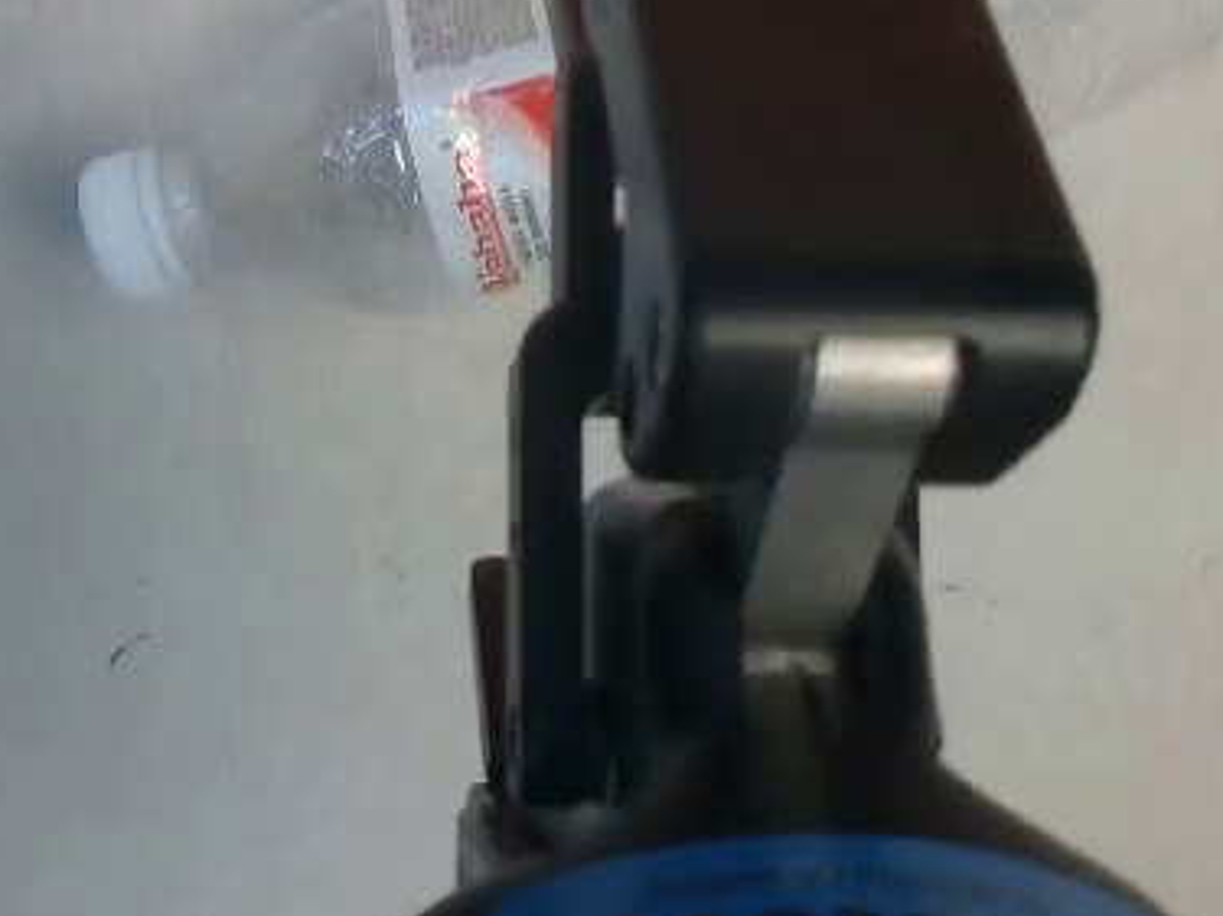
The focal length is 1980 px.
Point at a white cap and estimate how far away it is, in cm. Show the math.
Location: (125, 213)
Edges: (123, 152), (143, 298)
Apparent span = √((143 - 123)² + (298 - 152)²) = 147 px
Actual span ≈ 3.0 cm
Depth = focal length · actual span / apparent span = 1980 · 3.0 / 147 = 40.4 cm
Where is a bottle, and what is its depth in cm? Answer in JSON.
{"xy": [370, 164], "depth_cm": 39.0}
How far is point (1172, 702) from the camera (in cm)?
57.4
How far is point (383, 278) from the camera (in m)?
0.41
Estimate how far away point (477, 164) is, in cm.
38.3
